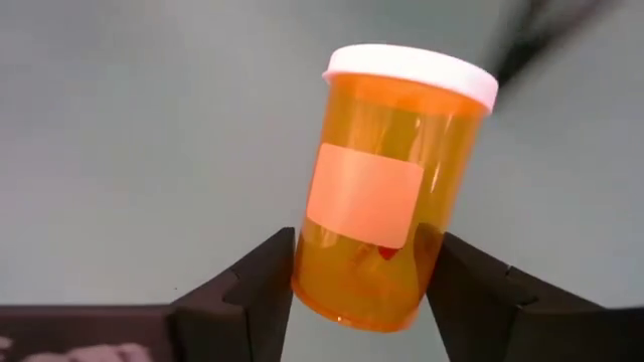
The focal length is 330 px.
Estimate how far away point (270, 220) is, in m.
0.184
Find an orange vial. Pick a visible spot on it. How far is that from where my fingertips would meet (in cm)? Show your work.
Where the fingertips would meet: pixel (354, 239), depth ≈ 10.9 cm
Orange vial: pixel (413, 97), depth ≈ 7.1 cm
Ahead = object depth - fingertip depth = 7.1 - 10.9 = -3.8 cm
Right of the fingertips ≈ 0.9 cm
Down from the fingertips ≈ -3.7 cm
Distance = √(ahead² + right² + down²) = √((-3.8)² + 0.9² + (-3.7)²) = 5.4 cm
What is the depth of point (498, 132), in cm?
17.2
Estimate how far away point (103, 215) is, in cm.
20.4
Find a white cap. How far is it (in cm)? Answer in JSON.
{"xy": [419, 65], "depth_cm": 7.0}
